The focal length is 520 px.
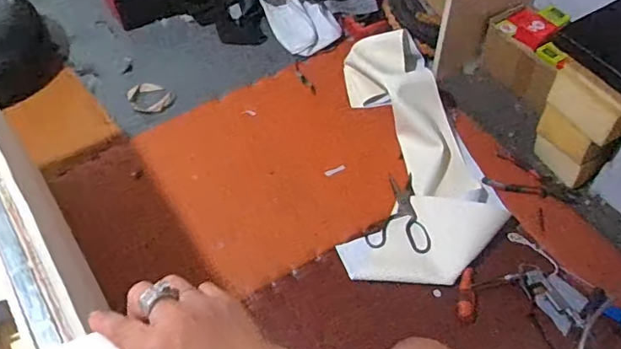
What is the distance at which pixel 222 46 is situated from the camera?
1.41 m

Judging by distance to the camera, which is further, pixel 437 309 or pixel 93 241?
pixel 93 241

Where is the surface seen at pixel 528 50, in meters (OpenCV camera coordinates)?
(0.491, -0.280, 1.142)

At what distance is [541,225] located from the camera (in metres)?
1.02

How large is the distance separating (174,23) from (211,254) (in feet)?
2.28

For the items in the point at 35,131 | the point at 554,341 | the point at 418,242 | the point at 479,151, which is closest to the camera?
the point at 554,341

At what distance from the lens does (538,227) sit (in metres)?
1.02

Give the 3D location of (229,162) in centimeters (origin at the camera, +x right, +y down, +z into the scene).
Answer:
(-17.2, -2.5, 113.8)

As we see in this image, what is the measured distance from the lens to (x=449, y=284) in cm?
94.0

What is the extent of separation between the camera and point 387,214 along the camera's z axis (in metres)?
1.06

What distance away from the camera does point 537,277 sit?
3.048 feet

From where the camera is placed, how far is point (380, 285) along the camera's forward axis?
970 mm

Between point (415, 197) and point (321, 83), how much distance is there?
0.41 metres

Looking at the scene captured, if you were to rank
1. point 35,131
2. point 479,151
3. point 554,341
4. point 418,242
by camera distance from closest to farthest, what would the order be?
point 554,341 → point 418,242 → point 479,151 → point 35,131

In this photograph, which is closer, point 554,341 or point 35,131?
point 554,341

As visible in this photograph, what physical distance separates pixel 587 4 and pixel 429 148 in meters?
0.47

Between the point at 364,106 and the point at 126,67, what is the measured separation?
586 millimetres

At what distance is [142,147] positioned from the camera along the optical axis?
111.5 centimetres

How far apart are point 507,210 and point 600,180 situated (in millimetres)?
197

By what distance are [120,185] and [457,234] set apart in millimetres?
696

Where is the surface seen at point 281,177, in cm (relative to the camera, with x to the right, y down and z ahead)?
(-6.1, 0.7, 112.6)

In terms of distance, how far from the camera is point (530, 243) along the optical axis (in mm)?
997

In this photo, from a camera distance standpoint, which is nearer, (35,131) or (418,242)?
(418,242)
